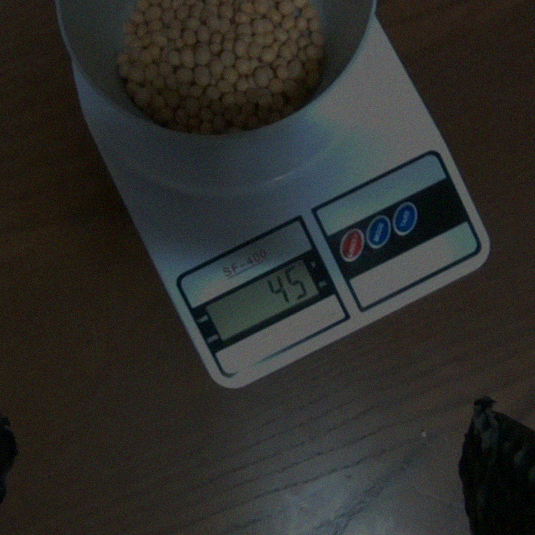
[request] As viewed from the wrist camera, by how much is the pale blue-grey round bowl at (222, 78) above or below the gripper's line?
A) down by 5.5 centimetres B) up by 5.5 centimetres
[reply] B
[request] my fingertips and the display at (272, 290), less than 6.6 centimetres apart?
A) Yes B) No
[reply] B
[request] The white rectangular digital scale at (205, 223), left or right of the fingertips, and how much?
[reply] Left by 1.6 centimetres
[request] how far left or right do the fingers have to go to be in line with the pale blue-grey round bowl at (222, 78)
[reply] Left by 0.8 centimetres
